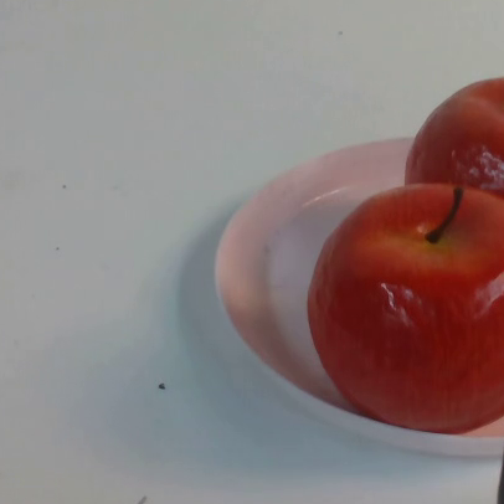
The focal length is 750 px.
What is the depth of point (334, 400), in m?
0.28
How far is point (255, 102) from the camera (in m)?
0.45
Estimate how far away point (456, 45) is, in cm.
49.5
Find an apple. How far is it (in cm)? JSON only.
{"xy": [438, 289], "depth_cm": 21.3}
